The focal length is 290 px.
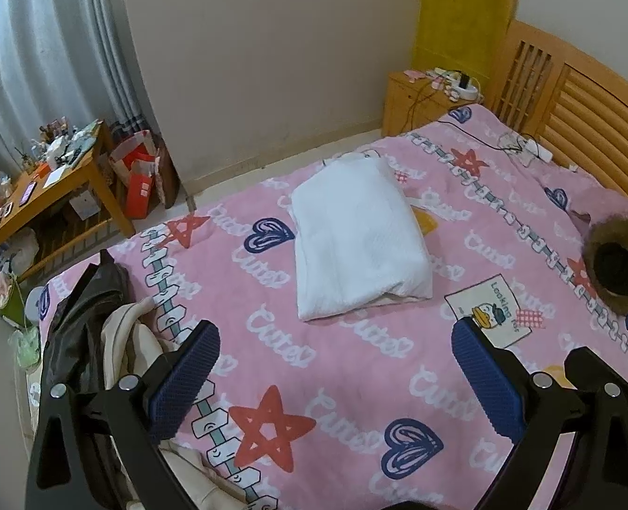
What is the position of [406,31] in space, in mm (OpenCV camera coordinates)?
(508, -1290, 1238)

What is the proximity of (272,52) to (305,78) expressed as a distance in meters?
0.24

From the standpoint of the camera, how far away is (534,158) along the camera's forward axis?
33.51 inches

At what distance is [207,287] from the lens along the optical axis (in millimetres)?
609

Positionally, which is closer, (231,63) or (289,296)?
(289,296)

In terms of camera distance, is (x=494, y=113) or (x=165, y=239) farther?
(x=494, y=113)

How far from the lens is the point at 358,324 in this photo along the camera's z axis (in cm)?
55.0

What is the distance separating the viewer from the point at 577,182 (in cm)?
69.4

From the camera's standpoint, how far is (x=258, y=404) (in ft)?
1.53

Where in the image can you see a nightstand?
(429, 95)

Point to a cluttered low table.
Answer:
(40, 194)

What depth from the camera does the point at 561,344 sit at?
18.52 inches

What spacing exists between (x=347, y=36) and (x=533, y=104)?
0.97 metres

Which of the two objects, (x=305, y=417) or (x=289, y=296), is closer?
(x=305, y=417)

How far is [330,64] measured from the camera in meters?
1.25

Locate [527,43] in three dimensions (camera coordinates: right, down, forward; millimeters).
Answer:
(924, -930, 744)

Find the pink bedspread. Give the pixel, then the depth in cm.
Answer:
(335, 372), 49.8 cm

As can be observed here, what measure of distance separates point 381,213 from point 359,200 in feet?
0.19

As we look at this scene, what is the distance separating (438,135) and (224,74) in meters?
0.94

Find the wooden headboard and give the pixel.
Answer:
(616,128)

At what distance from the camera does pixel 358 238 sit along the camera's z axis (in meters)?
0.58

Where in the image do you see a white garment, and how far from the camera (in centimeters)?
(359, 236), 58.1 centimeters
